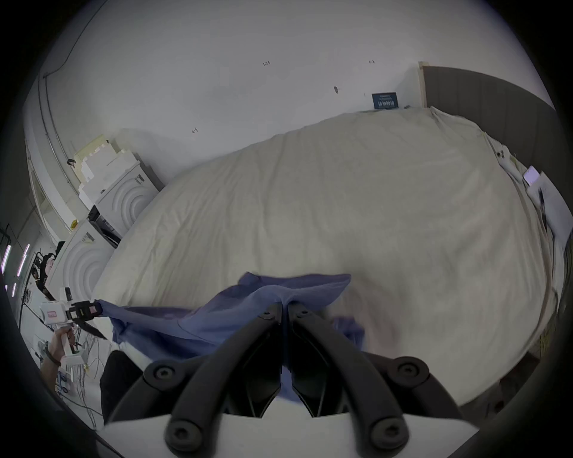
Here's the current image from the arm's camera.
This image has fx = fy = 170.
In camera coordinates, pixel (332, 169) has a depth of 42.6cm.
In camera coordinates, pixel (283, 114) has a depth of 90.7cm.
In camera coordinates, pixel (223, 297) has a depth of 25.3cm.
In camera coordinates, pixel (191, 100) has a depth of 80.7cm.
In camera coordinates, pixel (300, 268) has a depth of 26.4cm.
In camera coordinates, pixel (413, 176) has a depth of 30.8cm.
